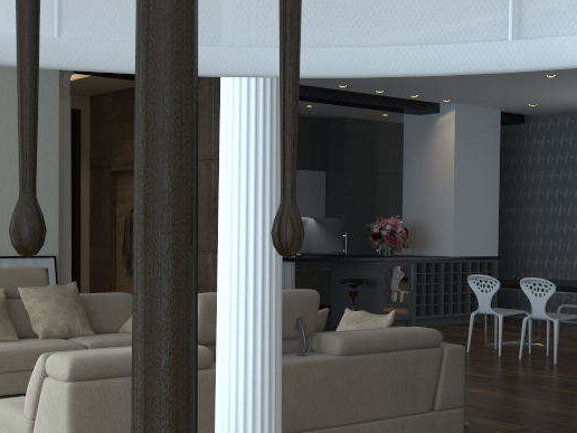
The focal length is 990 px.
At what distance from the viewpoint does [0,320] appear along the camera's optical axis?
24.9 feet

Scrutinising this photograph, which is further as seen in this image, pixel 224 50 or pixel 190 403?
pixel 224 50

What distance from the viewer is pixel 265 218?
2606mm

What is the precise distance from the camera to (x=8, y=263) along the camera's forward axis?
31.2 ft

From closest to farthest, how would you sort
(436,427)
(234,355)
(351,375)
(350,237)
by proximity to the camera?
(234,355) → (351,375) → (436,427) → (350,237)

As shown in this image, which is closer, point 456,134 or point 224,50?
point 224,50

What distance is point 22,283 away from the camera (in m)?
8.06

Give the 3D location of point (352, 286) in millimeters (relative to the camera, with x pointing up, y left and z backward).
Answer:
(-867, -791, -12138)

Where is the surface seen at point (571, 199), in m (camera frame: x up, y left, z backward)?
(0.24, -4.03, -13.96)

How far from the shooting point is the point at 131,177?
12604 mm

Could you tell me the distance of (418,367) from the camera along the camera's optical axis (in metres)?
5.65

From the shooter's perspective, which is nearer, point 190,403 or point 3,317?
point 190,403

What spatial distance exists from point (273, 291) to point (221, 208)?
26 centimetres

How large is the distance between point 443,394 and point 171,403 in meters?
5.69

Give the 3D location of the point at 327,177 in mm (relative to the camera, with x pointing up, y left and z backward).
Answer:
(604, -603, -15429)

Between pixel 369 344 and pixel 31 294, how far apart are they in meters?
3.53

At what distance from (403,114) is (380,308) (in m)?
3.47

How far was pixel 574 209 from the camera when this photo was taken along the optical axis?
45.7ft

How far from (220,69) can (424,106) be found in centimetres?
1298

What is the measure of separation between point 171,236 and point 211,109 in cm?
1082

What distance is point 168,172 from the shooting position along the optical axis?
25 centimetres

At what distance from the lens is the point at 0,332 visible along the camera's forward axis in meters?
7.55

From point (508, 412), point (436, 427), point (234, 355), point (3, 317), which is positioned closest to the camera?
point (234, 355)
